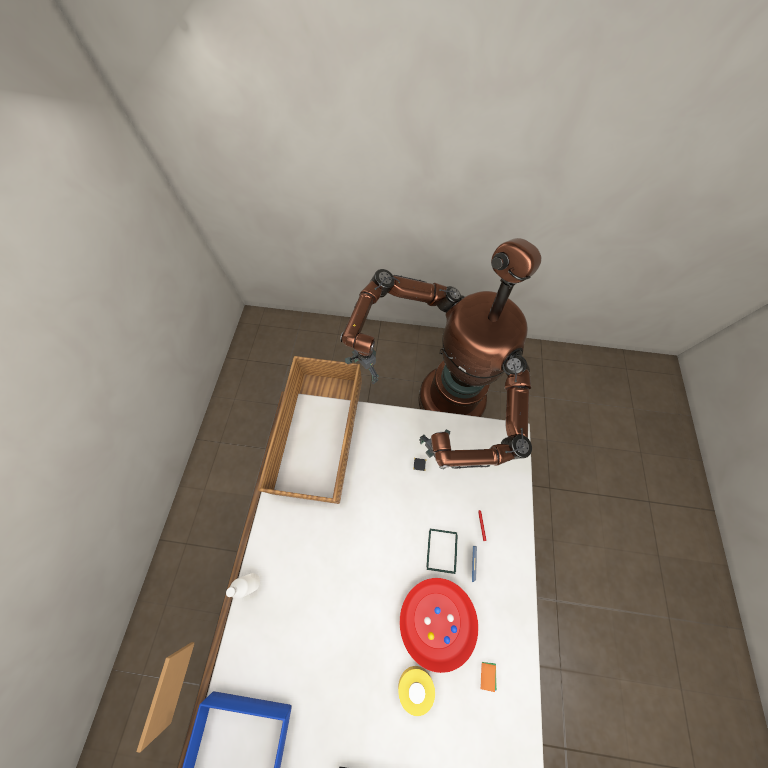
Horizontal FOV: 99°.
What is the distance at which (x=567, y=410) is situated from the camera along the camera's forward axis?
8.791 feet

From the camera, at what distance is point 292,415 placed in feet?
6.008

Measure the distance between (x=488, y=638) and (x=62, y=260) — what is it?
8.168 ft

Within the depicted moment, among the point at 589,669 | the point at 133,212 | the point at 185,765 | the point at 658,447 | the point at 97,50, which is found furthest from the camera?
the point at 658,447

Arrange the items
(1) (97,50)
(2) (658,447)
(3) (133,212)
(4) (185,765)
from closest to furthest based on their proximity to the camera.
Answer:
(4) (185,765), (1) (97,50), (3) (133,212), (2) (658,447)

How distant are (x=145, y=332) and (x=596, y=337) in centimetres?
333.0

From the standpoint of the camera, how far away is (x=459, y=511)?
1.650 metres

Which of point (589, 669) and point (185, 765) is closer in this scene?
point (185, 765)

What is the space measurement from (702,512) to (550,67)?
293.4 centimetres

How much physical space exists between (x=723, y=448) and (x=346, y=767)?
300.3cm

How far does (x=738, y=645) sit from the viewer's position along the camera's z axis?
81.65 inches

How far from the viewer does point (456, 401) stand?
86.91 inches

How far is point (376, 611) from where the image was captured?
58.38 inches

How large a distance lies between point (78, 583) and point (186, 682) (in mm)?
905

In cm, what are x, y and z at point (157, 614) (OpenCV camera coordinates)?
(-145.9, 148.4, 212.0)

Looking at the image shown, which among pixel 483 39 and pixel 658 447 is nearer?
pixel 483 39

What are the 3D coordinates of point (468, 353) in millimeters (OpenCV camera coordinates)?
(405, -146, 1577)

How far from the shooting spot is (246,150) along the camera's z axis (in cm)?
172.9

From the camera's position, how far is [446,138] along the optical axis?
5.079 feet

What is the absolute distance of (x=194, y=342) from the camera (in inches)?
94.67

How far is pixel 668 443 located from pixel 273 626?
3.000m

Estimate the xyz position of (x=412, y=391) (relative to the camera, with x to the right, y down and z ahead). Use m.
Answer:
(0.237, 0.062, 2.737)

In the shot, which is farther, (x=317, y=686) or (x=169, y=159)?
(x=169, y=159)
